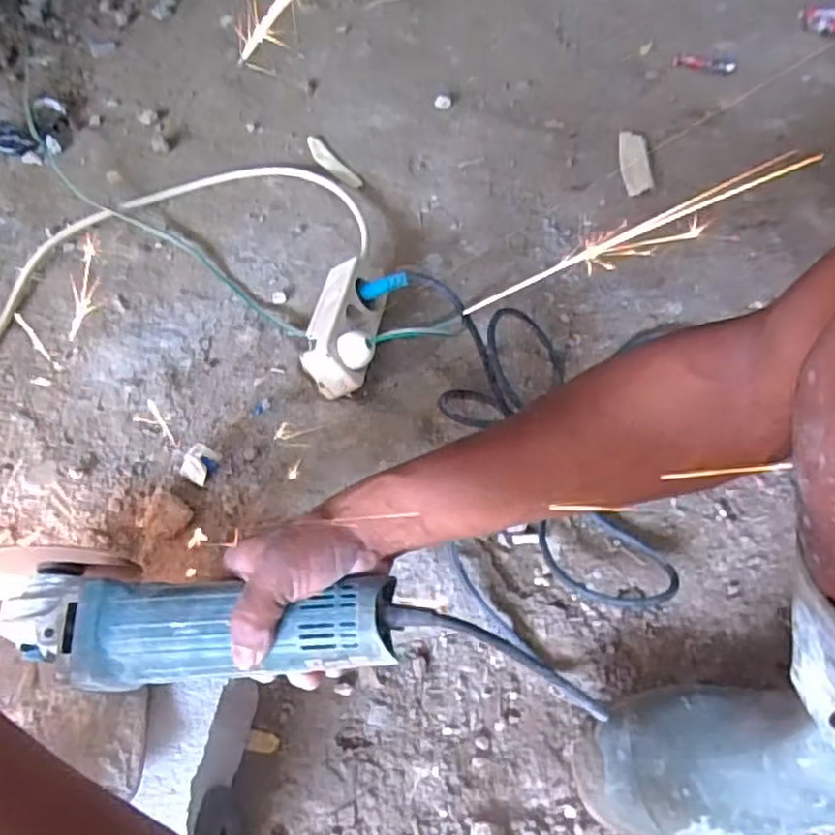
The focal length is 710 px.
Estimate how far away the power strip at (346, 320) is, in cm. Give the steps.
Edges: (357, 258), (327, 399)
Actual span ≈ 14.6 cm
Apparent span = √((357 - 327)² + (399 - 258)²) = 144 px
Depth = focal length · actual span / apparent span = 710 · 14.6 / 144 = 72.0 cm
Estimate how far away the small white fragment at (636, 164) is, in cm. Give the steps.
Edges: (629, 130), (639, 197)
Actual span ≈ 9.0 cm
Apparent span = √((639 - 629)² + (197 - 130)²) = 68 px
Depth = focal length · actual span / apparent span = 710 · 9.0 / 68 = 94.0 cm
